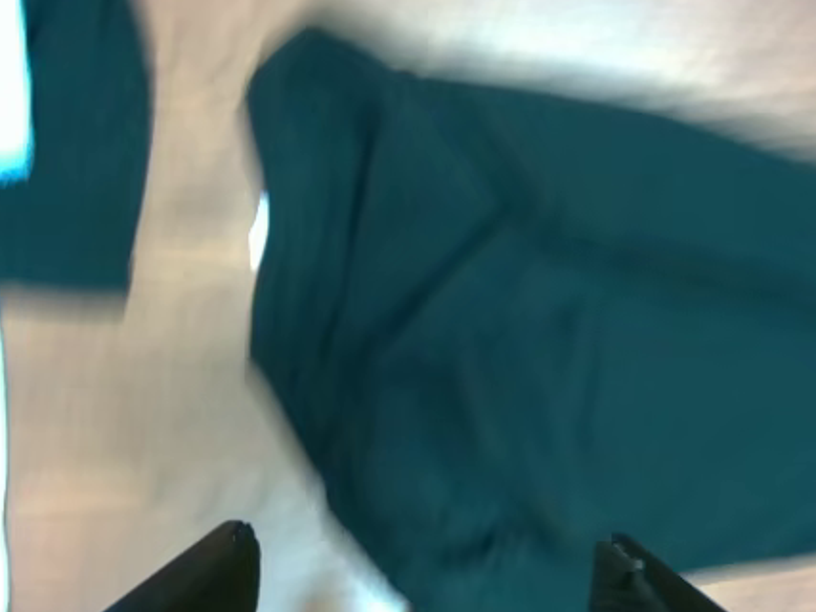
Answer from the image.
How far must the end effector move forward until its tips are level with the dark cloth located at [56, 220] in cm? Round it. Roughly 30 cm.
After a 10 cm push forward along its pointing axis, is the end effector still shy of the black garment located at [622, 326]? yes
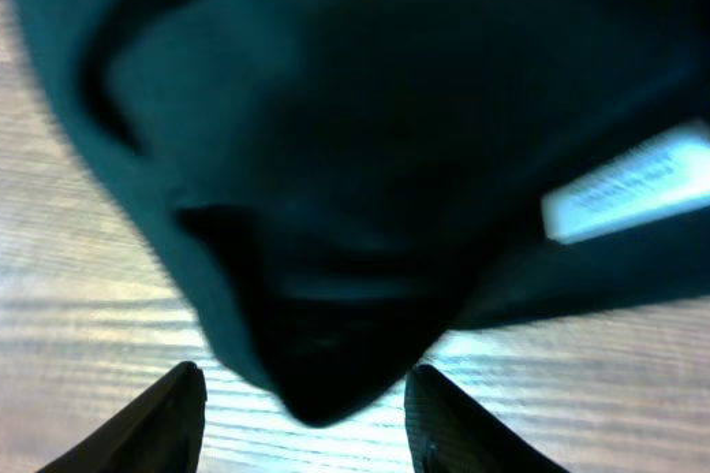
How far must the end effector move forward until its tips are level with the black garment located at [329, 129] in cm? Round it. Roughly 9 cm.
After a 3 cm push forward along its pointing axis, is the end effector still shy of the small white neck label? yes
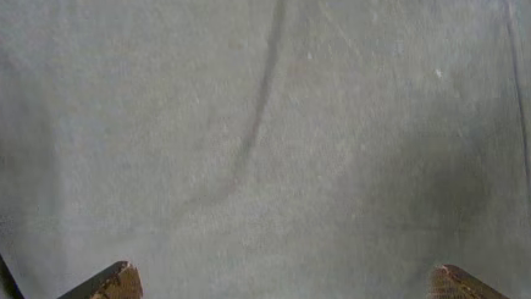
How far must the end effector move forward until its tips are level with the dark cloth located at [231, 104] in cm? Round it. Roughly 19 cm.
